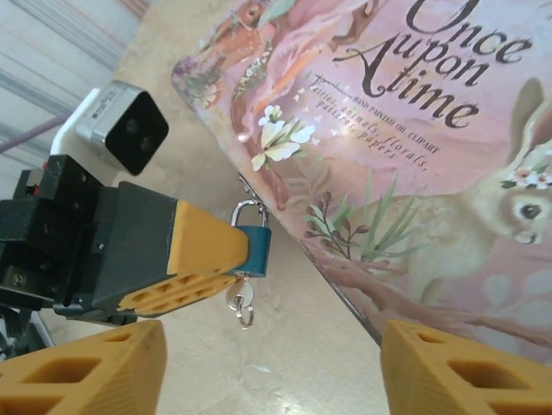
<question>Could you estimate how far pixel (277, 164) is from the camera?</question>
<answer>170 mm</answer>
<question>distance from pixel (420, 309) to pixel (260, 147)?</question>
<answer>104 mm</answer>
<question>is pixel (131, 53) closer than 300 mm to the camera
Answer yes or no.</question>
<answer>No</answer>
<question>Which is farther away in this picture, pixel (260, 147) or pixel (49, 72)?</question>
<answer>Pixel (49, 72)</answer>
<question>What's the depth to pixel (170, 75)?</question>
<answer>457 mm</answer>
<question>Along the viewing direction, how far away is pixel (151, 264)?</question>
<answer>155 mm</answer>
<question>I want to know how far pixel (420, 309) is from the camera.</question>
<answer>119 mm</answer>
